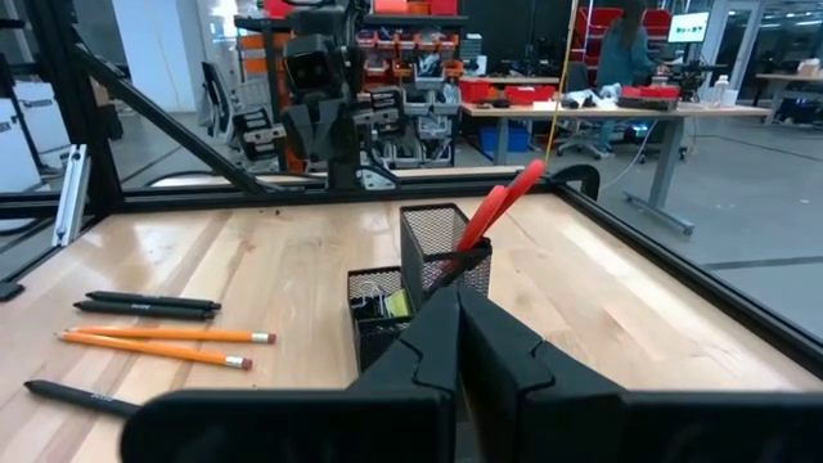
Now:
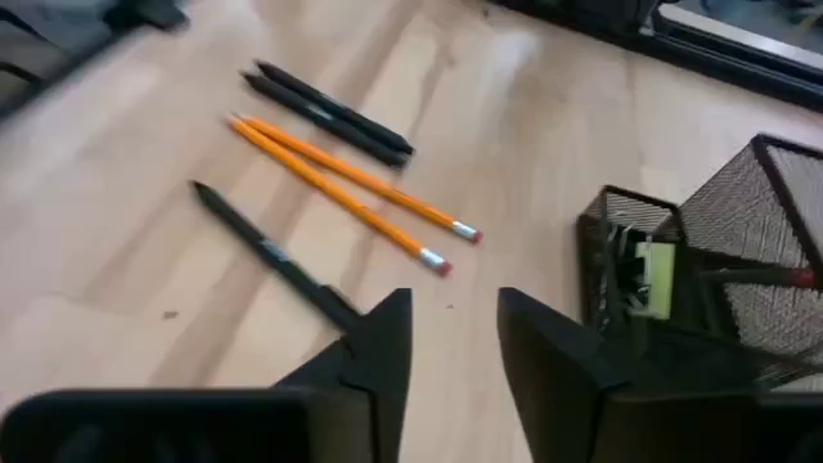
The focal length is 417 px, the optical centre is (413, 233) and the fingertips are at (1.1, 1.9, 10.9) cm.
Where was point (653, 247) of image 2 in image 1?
[393, 296]
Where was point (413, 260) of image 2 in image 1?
[223, 368]
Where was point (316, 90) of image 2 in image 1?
[139, 294]
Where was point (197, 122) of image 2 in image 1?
[33, 345]
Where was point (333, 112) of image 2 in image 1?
[153, 303]
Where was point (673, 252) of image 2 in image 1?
[404, 293]
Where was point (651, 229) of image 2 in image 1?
[392, 287]
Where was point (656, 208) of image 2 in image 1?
[389, 274]
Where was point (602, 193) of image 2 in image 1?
[348, 278]
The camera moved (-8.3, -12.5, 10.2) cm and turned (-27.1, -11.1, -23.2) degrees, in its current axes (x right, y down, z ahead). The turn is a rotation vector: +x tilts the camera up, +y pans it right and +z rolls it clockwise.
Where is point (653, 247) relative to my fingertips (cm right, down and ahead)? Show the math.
Match in image 1: (393, 296)
Lens distortion: small
Corrected for the turn = (393, 296) rotated by (27.1, 11.1, 23.2) degrees = (492, 102)
Shift in x = 492 - 653 = -161 px
Pixels from centre = 492 - 413 = 79 px
Depth = (focal length * move right - pixels from centre * move ahead) / shift = (417 * (-8.3) - 79 * 10.2) / (-161) = (-3461.1 - 805.8) / (-161) = -4266.9 / (-161) = 26.5 cm
Right of the camera = (x - centre x) * depth / focal length = (653 - 413) * 26.5 / 417 = 15.3 cm
Down from the camera = (y - centre y) * depth / focal length = (247 - 233) * 26.5 / 417 = 0.9 cm
Offset = (right, down, depth) - fingertips = (15.3, 0.9, 26.5) - (1.1, 1.9, 10.9) = (14.2, -1.0, 15.6) cm
Between the fingers? no
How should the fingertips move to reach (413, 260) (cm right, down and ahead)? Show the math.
Match in image 1: (223, 368)
Lens distortion: small
Corrected for the turn = (223, 368) rotated by (27.1, 11.1, 23.2) degrees = (317, 104)
Shift in y = 104 - 260 = -156 px
Pixels from centre = 104 - 233 = -129 px
Depth = (focal length * move down - pixels from centre * move ahead) / shift = (417 * (-12.5) - (-129) * 10.2) / (-156) = (-5212.5 - (-1315.8)) / (-156) = -3896.7 / (-156) = 25.0 cm
Right of the camera = (x - centre x) * depth / focal length = (413 - 413) * 25.0 / 417 = 0.0 cm
Down from the camera = (y - centre y) * depth / focal length = (260 - 233) * 25.0 / 417 = 1.6 cm
Offset = (right, down, depth) - fingertips = (0.0, 1.6, 25.0) - (1.1, 1.9, 10.9) = (-1.1, -0.3, 14.1) cm
Between the fingers? no
